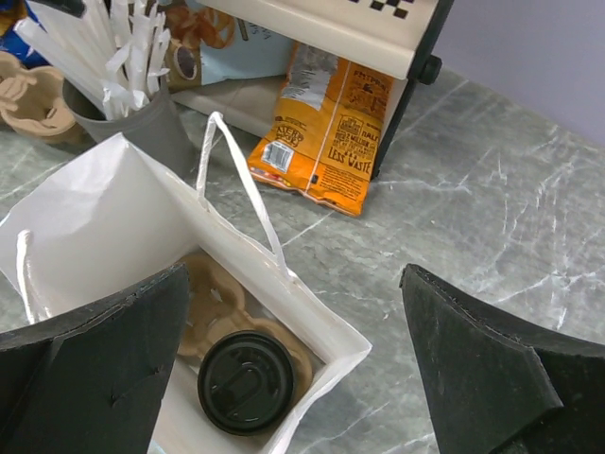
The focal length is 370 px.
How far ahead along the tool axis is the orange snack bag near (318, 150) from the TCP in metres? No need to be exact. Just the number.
0.31
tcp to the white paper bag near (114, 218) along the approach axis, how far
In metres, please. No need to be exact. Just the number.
0.10
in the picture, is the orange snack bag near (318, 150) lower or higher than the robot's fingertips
higher
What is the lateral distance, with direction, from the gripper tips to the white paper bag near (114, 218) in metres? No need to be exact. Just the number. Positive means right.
-0.15
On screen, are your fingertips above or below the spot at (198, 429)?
above
